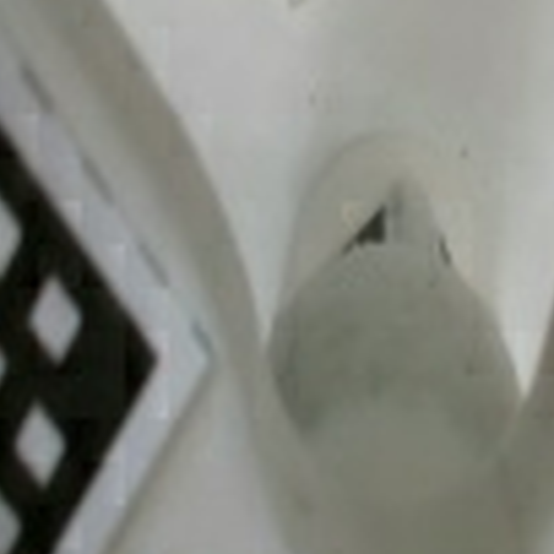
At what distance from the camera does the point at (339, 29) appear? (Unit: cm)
17.1 cm.
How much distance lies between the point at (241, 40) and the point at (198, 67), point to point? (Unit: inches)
0.4 in.
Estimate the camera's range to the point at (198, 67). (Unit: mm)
176 mm.
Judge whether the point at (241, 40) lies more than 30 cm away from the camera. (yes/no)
No.
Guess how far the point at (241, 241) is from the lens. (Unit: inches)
7.1 in.
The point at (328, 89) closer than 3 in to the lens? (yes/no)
No.
